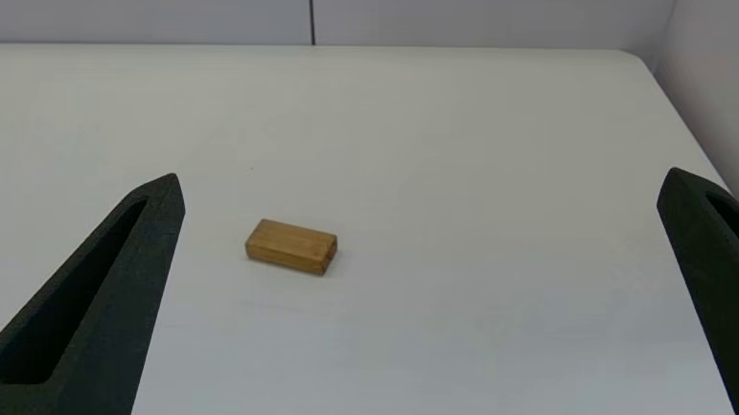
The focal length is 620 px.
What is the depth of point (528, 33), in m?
0.662
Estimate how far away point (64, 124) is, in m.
0.554
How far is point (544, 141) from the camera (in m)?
0.528
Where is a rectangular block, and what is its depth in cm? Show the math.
Location: (289, 245)
Edges: (250, 236), (333, 256)
Size in pixels = sqrt((333 - 250)^2 + (256 - 236)^2) = 85 px
Real size ≈ 5.8 cm
Distance = focal length * real size / size in pixels = 620 * 5.8 / 85 = 42.3 cm
